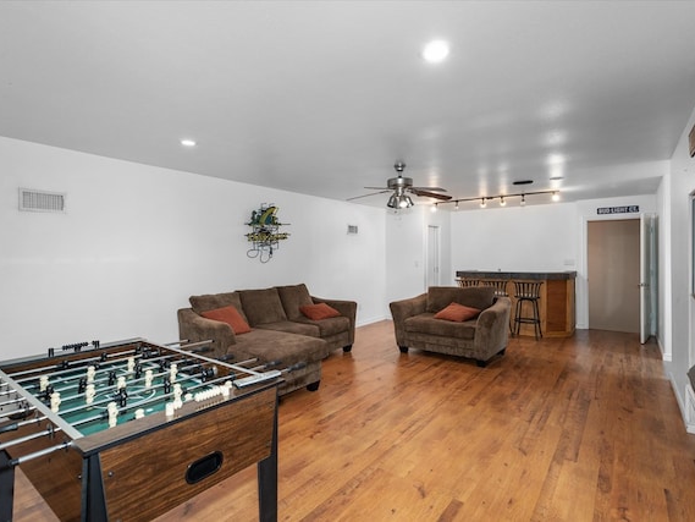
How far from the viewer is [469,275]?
6.82m

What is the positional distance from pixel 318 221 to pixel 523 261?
14.0ft

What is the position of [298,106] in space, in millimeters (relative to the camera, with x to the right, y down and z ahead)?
(-327, -1023, 2541)

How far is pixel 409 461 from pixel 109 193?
11.9 ft

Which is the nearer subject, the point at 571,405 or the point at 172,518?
the point at 172,518

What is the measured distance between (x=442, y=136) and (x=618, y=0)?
5.62ft

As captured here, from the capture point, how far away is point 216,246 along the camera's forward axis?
4794mm

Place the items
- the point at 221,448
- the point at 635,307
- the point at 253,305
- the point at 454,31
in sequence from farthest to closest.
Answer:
the point at 635,307, the point at 253,305, the point at 454,31, the point at 221,448

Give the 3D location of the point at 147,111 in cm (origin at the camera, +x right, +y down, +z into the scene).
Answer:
(-138, -102, 259)

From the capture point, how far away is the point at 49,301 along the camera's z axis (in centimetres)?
331

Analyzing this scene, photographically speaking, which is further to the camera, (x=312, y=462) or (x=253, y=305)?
(x=253, y=305)

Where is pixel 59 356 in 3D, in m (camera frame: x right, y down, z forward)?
(-1.65, 0.54, 2.14)

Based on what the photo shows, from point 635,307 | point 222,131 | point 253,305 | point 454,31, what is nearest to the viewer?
point 454,31

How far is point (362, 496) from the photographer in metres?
2.14

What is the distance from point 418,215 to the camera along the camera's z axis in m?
7.74

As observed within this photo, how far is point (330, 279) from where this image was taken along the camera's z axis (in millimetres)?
6537

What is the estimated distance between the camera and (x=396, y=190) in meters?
4.25

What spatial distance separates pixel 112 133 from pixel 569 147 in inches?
157

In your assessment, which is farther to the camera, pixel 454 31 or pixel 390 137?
pixel 390 137

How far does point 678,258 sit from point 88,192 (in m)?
5.30

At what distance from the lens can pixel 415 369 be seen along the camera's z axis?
4.47 m

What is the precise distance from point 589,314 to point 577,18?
681 centimetres

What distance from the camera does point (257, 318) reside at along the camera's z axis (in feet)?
16.0
